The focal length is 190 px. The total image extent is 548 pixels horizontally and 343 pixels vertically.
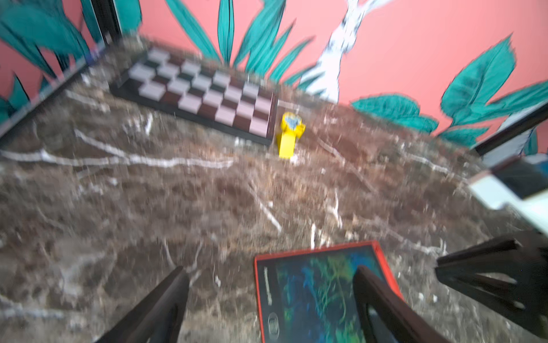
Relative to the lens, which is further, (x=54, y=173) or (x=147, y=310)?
(x=54, y=173)

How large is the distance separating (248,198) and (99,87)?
0.31m

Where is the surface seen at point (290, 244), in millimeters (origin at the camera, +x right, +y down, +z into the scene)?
(24, 100, 287)

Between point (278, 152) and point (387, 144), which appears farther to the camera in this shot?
point (387, 144)

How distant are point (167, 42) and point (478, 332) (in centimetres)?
80.2

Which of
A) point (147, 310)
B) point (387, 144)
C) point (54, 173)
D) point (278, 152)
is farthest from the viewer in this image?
point (387, 144)

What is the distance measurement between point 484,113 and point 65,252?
1.01 m

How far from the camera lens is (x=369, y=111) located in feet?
2.00

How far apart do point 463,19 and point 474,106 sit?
11.08 inches

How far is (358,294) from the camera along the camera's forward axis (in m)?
0.09

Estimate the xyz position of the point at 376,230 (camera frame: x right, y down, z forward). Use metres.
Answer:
(0.185, 0.100, 0.356)

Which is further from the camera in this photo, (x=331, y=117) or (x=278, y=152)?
(x=331, y=117)

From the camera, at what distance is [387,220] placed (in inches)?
14.89

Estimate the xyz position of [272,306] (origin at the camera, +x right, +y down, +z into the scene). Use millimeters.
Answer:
(-2, 151, 234)

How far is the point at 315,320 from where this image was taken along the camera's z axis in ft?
0.80

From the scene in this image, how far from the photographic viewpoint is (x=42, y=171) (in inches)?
8.96

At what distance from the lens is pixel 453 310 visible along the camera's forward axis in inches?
12.68

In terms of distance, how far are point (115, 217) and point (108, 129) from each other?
135 millimetres

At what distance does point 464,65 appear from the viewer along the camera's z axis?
19.95 inches

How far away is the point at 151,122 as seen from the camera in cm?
31.5

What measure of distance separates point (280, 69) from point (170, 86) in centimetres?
29.5

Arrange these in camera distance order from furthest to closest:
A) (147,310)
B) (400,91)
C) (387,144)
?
(400,91) > (387,144) > (147,310)

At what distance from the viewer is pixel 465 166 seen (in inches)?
24.04
